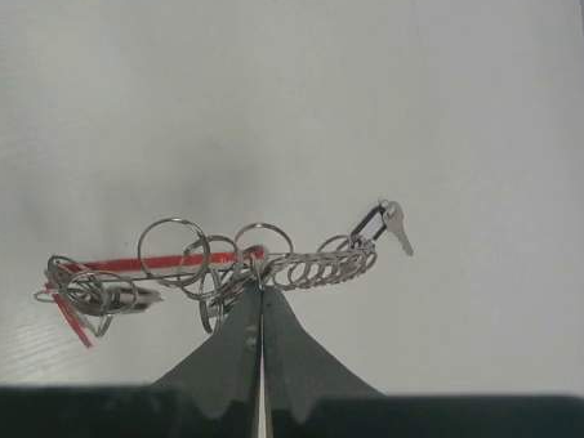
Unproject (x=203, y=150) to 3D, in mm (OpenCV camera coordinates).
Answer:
(-62, -48, 348)

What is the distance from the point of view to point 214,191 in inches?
13.94

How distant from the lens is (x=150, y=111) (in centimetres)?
32.9

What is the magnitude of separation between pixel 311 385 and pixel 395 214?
37.3 cm

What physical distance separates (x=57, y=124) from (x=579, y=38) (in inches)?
21.68

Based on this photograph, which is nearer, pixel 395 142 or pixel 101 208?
pixel 101 208

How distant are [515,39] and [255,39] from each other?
0.293 m

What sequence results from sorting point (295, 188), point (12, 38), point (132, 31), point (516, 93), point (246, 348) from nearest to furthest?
point (246, 348)
point (12, 38)
point (132, 31)
point (295, 188)
point (516, 93)

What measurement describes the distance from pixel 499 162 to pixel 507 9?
15.0cm

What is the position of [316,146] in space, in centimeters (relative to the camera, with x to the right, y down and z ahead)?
(1.9, -5.7, 39.7)

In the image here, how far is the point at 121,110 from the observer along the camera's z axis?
319 millimetres

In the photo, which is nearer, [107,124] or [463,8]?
[107,124]

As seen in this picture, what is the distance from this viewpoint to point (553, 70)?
55.0cm

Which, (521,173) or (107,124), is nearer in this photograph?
(107,124)

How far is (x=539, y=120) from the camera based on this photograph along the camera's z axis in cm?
54.1

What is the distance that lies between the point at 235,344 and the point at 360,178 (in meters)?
0.336

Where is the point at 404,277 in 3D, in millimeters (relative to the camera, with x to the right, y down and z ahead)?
(99, 52, 450)

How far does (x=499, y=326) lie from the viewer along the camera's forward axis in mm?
522

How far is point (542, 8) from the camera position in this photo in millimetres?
537

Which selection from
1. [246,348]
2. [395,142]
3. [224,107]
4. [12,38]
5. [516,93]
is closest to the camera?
[246,348]

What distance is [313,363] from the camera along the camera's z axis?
0.288 feet

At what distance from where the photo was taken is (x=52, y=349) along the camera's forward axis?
11.82 inches

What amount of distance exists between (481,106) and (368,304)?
0.225 metres
